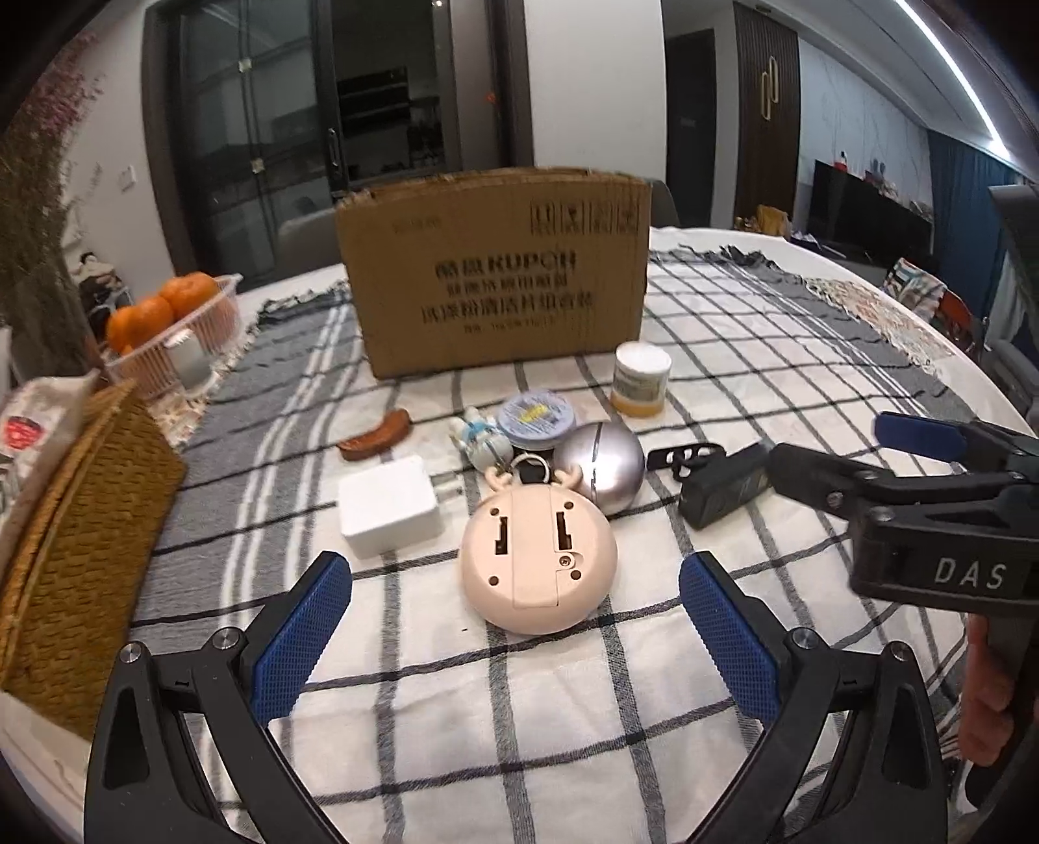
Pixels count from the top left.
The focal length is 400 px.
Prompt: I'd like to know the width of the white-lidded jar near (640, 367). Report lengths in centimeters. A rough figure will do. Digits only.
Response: 4

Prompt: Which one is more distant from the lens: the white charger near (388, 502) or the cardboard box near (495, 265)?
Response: cardboard box

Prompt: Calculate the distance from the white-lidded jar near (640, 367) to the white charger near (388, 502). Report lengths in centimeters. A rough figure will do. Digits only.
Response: 18

